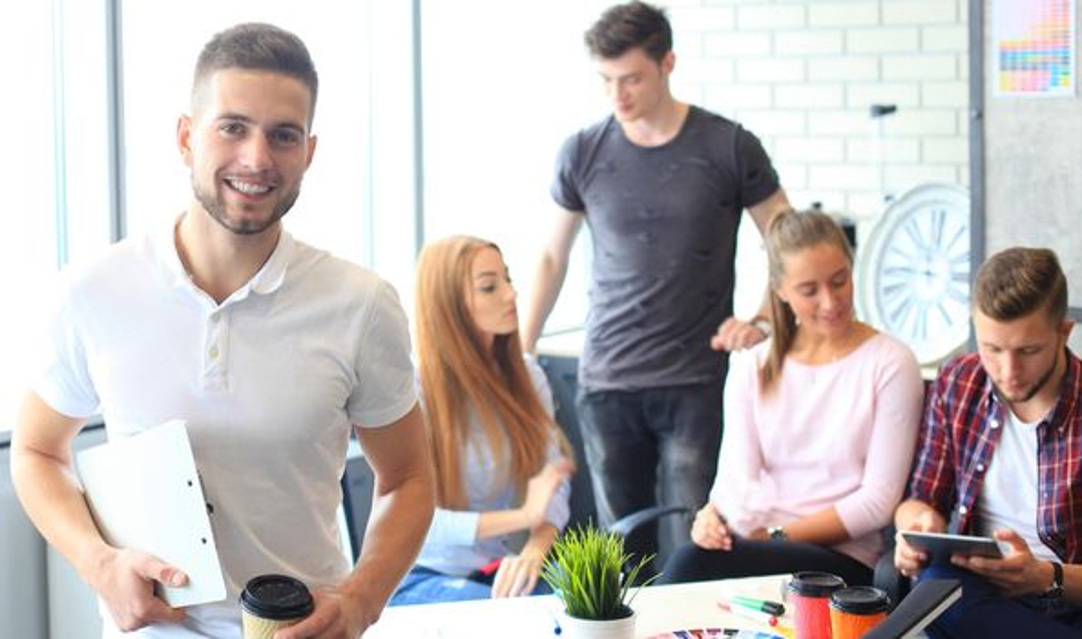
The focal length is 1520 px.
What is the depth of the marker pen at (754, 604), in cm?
251.4
